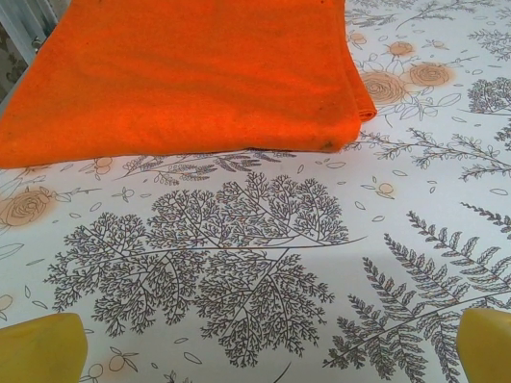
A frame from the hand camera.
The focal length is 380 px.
Q: Is the gripper more to the left than the orange cloth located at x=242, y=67 is? Write 1 for yes and 0 for no.
A: 0
Q: Please estimate how far the orange cloth lies ahead of the gripper tips along its pointing axis. Roughly is fine.
A: 8 inches from the fingertips.
